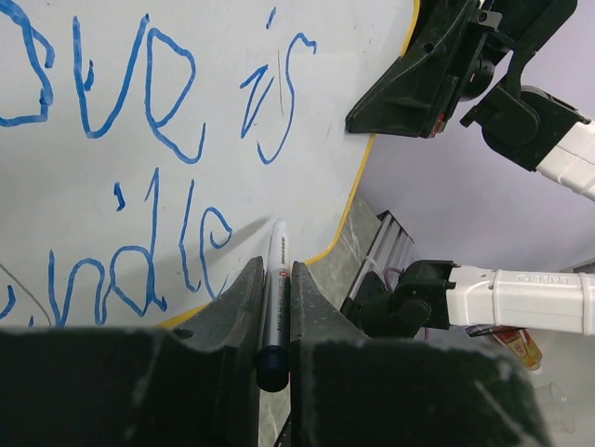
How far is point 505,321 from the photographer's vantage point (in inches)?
16.01

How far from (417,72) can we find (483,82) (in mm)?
109

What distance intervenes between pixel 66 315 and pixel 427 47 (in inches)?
10.75

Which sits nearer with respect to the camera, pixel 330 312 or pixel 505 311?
pixel 330 312

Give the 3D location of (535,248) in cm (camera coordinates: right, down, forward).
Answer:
(44.4, 4.1, 66.8)

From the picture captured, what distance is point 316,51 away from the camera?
195 mm

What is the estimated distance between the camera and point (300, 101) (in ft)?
0.672

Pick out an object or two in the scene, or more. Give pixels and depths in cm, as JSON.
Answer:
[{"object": "blue writing", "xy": [155, 199], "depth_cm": 16.4}, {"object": "marker", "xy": [277, 243], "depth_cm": 17.8}]

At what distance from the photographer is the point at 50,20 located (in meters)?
0.107

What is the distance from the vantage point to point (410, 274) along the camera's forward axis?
47.1cm

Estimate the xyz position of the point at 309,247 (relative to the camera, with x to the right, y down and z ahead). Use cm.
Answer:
(1.0, 1.7, 29.3)

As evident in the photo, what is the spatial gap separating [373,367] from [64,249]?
5.78 inches

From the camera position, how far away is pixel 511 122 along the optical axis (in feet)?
1.039

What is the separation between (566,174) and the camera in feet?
1.060

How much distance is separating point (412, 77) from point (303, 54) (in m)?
0.108

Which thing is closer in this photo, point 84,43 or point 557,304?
point 84,43

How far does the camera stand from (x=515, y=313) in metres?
0.398

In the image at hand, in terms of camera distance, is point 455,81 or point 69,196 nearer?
point 69,196
